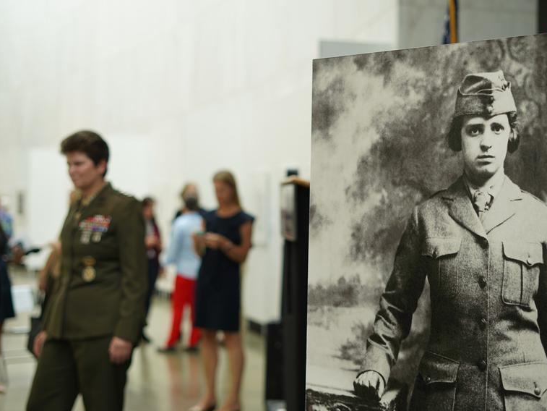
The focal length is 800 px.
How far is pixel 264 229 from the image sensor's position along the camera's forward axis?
1193 centimetres

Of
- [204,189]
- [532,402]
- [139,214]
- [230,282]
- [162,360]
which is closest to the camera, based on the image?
[532,402]

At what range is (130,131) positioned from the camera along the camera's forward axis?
18361 mm

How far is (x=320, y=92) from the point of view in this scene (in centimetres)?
270

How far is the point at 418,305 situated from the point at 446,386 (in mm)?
257

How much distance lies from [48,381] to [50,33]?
18.0 metres

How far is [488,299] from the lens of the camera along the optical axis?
2340 mm

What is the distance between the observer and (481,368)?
7.71 ft

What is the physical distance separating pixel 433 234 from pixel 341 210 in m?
0.33

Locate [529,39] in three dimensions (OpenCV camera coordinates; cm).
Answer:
(74, -48, 231)

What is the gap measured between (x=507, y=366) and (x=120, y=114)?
17.0 metres

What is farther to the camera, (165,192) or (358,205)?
(165,192)

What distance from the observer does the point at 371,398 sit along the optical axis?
2.57m

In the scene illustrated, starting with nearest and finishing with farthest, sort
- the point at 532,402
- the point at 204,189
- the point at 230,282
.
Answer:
the point at 532,402 → the point at 230,282 → the point at 204,189

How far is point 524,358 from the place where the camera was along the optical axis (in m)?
2.31

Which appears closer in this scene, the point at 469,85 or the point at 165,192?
the point at 469,85

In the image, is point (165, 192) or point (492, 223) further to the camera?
point (165, 192)

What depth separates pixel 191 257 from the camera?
30.6 ft

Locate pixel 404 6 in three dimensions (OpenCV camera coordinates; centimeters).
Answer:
(132, -200, 807)

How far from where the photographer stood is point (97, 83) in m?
19.5

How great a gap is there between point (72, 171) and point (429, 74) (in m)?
2.24

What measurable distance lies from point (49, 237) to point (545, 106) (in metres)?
14.7

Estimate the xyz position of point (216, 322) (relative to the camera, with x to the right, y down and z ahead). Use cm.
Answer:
(-45, 91, 630)
